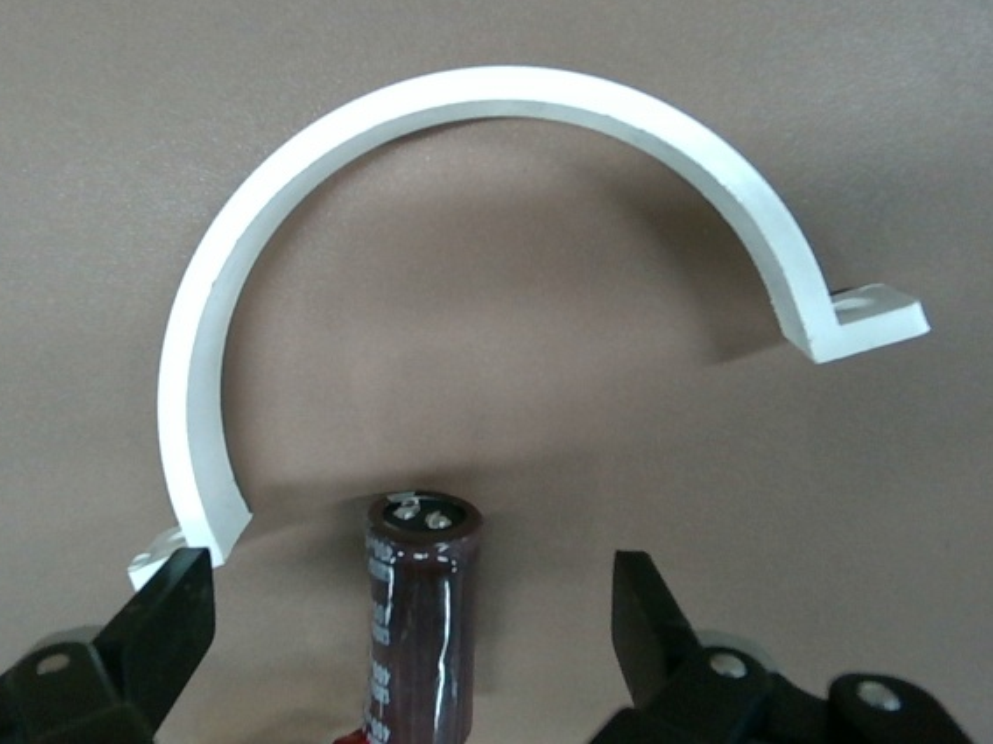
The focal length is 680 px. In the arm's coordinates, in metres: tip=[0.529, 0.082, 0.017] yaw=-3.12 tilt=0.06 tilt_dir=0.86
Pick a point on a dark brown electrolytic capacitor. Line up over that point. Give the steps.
Dark brown electrolytic capacitor: at (417, 611)
Where the gripper would land: (413, 587)
Error right in the picture ≈ 0.001 m
Error up in the picture ≈ -0.005 m
Picture right, in the arm's axes = (cos(yaw), sin(yaw)) = (cos(-3.12), sin(-3.12)) = (-1.000, -0.022)
Picture up, in the arm's axes = (-sin(yaw), cos(yaw)) = (0.022, -1.000)
Move = error right × picture right + error up × picture up = 0.001 × (-1.000, -0.022) + (-0.005) × (0.022, -1.000) = (-0.001, 0.005) m
Target = tip + move = (0.529, 0.082) + (-0.001, 0.005) = (0.528, 0.087) m
Length of the move = √((-0.001)² + 0.005²) = 0.005 m
Lined up before the move (within 0.02 m)? 0.005 < 0.02, so yes
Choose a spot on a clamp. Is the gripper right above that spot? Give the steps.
Clamp: at (500, 91)
Where the gripper would land: (413, 587)
Error right in the picture ≈ 0.022 m
Error up in the picture ≈ 0.115 m
Picture right, in the arm's axes = (cos(yaw), sin(yaw)) = (cos(-3.12), sin(-3.12)) = (-1.000, -0.022)
Picture up, in the arm's axes = (-sin(yaw), cos(yaw)) = (0.022, -1.000)
Move = error right × picture right + error up × picture up = 0.022 × (-1.000, -0.022) + 0.115 × (0.022, -1.000) = (-0.019, -0.115) m
Target = tip + move = (0.529, 0.082) + (-0.019, -0.115) = (0.510, -0.033) m
Length of the move = √((-0.019)² + (-0.115)²) = 0.117 m
Lined up (within 0.02 m)? 0.117 ≥ 0.02, so no
